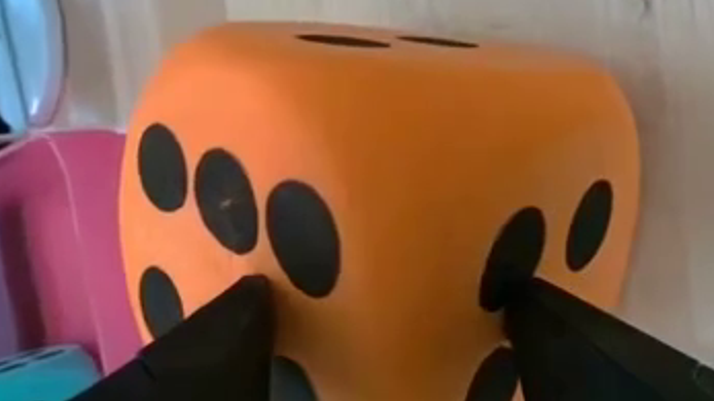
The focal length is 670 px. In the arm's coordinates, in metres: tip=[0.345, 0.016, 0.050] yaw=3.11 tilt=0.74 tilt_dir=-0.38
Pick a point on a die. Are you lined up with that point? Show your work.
Die: at (375, 253)
Going straight down, the gripper lands at: (390, 306)
Error right in the image ≈ 0.009 m (as if seen from straight overhead; perspective puts the point's pixel left of the landing spot)
Error up in the image ≈ 0.012 m
Image right, in the arm's axes = (cos(yaw), sin(yaw)) = (cos(3.11), sin(3.11)) = (-1.000, 0.032)
Image up, in the arm's axes = (-sin(yaw), cos(yaw)) = (-0.032, -1.000)
Move = error right × image right + error up × image up = 0.009 × (-1.000, 0.032) + 0.012 × (-0.032, -1.000) = (-0.009, -0.012) m
New position = tip + move = (0.345, 0.016) + (-0.009, -0.012) = (0.336, 0.004) m
Distance to move = √((-0.009)² + (-0.012)²) = 0.015 m
Lined up (within 0.02 m)? 0.015 < 0.02, so yes
